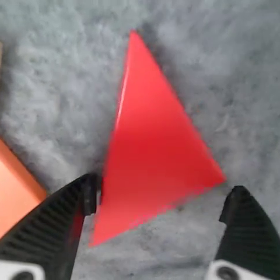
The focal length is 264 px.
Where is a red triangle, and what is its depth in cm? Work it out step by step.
Position in the image: (157, 146)
Endpoints: (111, 139), (212, 158)
Span in the image = √((212 - 111)² + (158 - 139)²) = 103 px
Real span ≈ 4.3 cm
Distance = focal length × real span / span in the image = 264 × 4.3 / 103 = 11.0 cm
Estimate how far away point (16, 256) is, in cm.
7.9
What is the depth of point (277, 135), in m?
0.111
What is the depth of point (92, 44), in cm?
9.8
